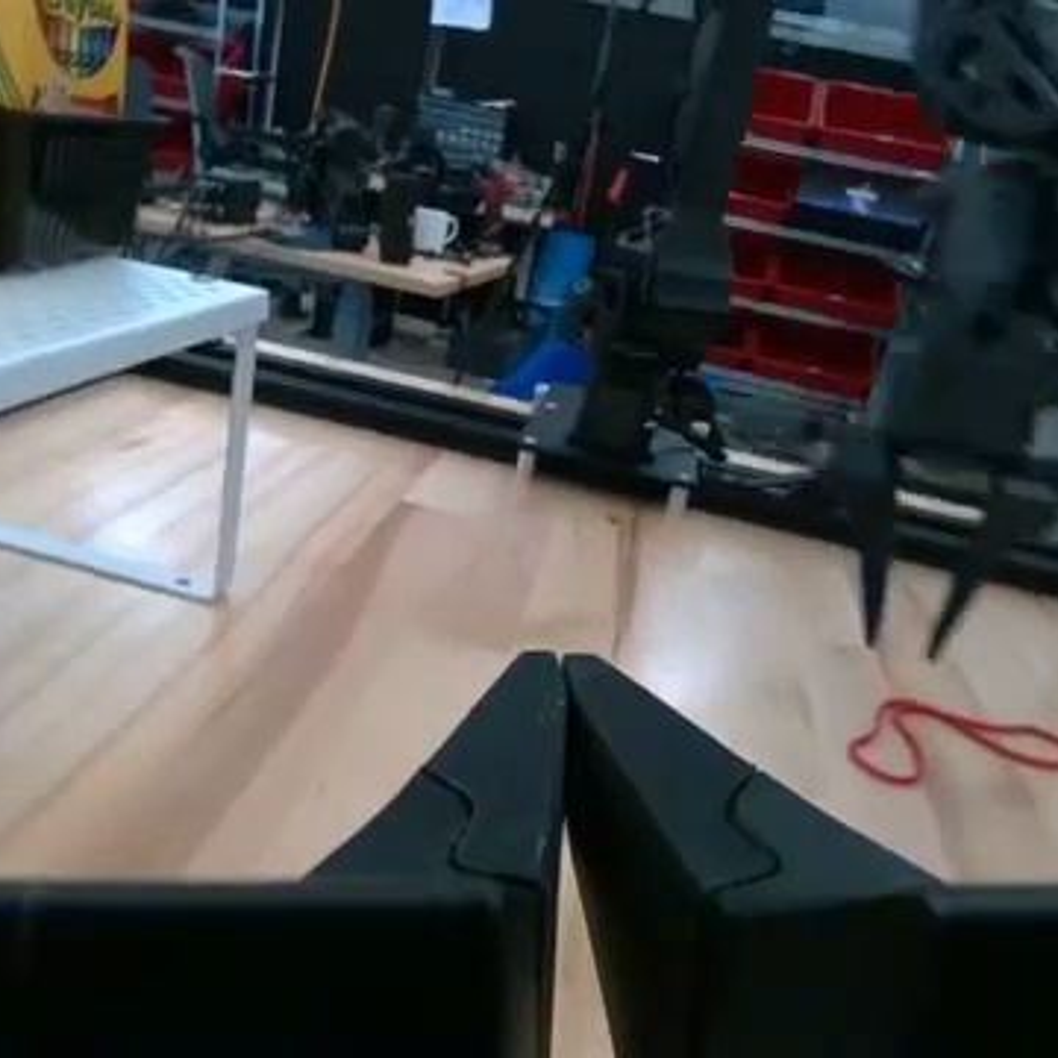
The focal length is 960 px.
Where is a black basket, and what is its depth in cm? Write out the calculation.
Location: (63, 163)
Opposite edges: (48, 264), (63, 115)
Size in the image = √((63 − 48)² + (264 − 115)²) = 150 px
Actual size ≈ 5.1 cm
Depth = focal length × actual size ÷ size in the image = 960 × 5.1 ÷ 150 = 32.6 cm
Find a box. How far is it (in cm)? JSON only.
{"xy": [36, 48], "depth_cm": 30.7}
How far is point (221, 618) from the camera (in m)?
0.410
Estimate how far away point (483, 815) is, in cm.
6.8
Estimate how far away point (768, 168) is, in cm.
365.4
